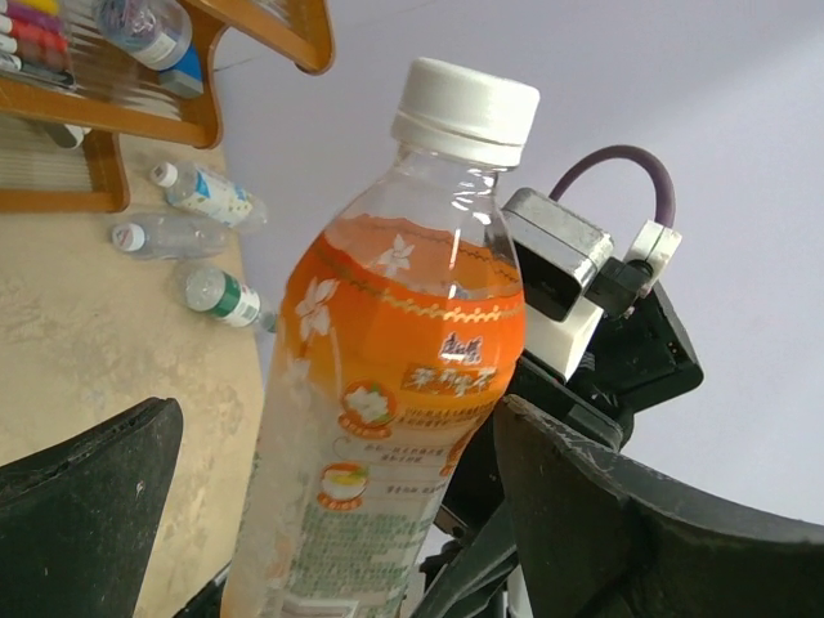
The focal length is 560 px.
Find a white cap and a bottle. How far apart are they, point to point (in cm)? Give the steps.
White cap: pixel (466, 110), depth ≈ 11.3 cm
Bottle: pixel (398, 346), depth ≈ 11.4 cm
Offset in the image plane ≈ 5.0 cm
Depth offset = 11.4 - 11.3 = 0.1 cm
Total distance = √(offset in the image plane² + depth offset²) = √(5.0² + 0.1²) = 5.0 cm
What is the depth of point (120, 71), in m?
0.465
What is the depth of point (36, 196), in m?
0.531
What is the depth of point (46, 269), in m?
0.555
